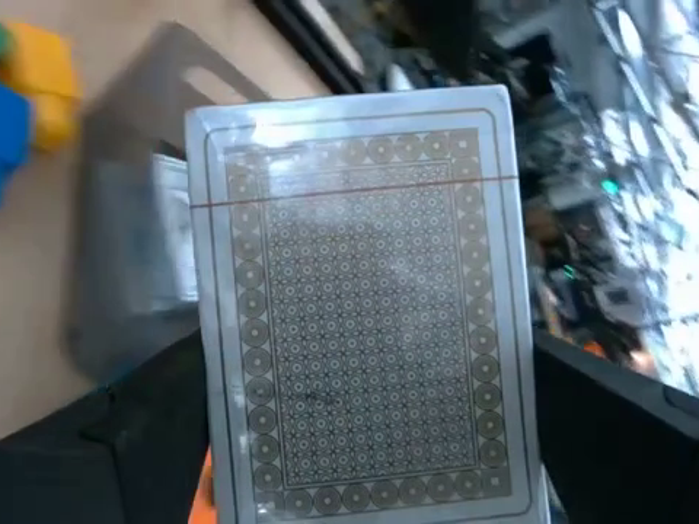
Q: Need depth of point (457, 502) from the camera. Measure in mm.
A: Approximately 92 millimetres.
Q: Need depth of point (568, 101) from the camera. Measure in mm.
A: Approximately 4954 millimetres.
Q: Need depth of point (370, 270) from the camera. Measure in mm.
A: Approximately 92 millimetres.
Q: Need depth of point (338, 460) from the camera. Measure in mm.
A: Approximately 90 millimetres.
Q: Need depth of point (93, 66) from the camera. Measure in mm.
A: Approximately 304 millimetres.
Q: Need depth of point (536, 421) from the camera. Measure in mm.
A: Approximately 94 millimetres.
